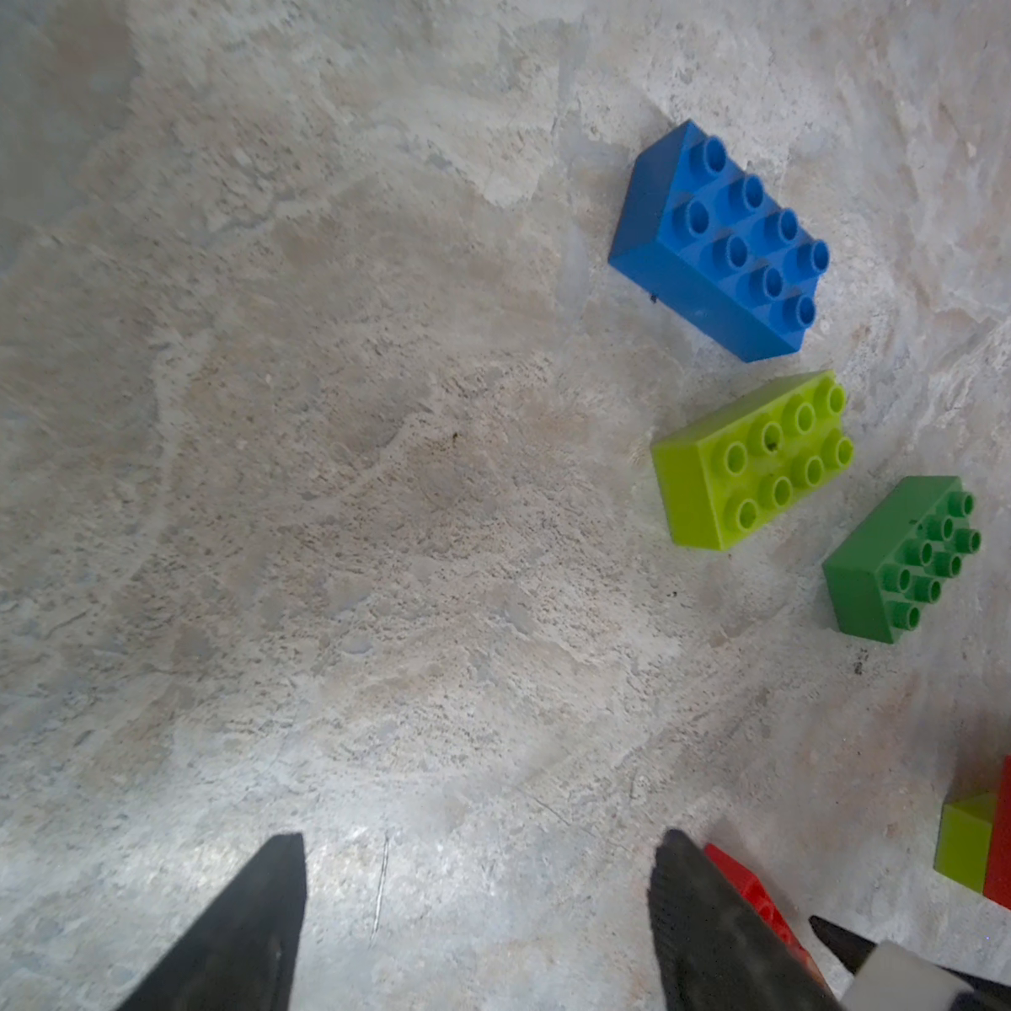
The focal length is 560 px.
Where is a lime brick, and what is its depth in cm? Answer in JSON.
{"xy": [757, 454], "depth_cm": 16.2}
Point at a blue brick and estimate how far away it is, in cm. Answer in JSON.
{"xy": [718, 250], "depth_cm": 14.8}
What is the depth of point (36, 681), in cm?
10.6
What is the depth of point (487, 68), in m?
0.137
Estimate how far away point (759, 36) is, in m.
0.176
